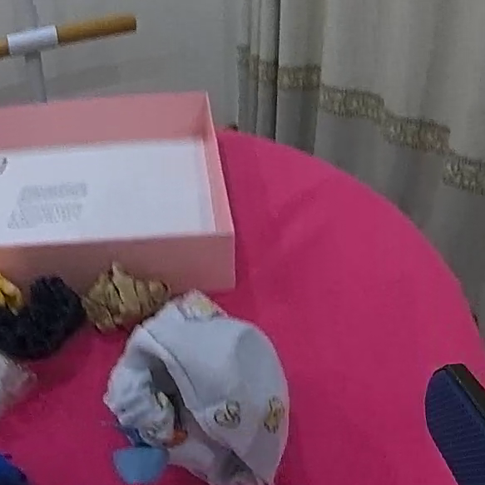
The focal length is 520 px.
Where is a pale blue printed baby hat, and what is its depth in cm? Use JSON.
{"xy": [205, 402], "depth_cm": 17.9}
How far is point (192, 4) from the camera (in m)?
1.73
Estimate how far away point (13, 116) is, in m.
0.49
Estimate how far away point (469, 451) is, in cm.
8.7
